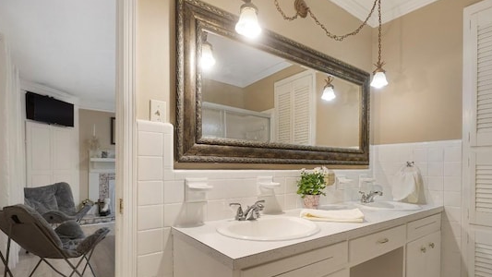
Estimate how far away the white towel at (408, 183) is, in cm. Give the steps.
Opposite edges: (414, 164), (414, 202)
Actual size ≈ 31.6 cm
Size in pixels = 202 − 164 = 38 px
Focal length ≈ 260 px
Distance from the camera = focal length × actual size ÷ size in pixels = 260 × 31.6 ÷ 38 = 216.2 cm
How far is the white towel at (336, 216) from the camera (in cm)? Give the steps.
Opposite edges: (300, 215), (364, 215)
Actual size ≈ 35.9 cm
Size in pixels = 364 − 300 = 64 px
Distance from the camera = focal length × actual size ÷ size in pixels = 260 × 35.9 ÷ 64 = 145.8 cm
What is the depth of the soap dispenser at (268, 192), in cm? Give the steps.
Opposite edges: (267, 176), (272, 214)
Actual size ≈ 23.6 cm
Size in pixels = √((272 − 267)² + (214 − 176)²) = 38 px
Distance from the camera = focal length × actual size ÷ size in pixels = 260 × 23.6 ÷ 38 = 161.5 cm
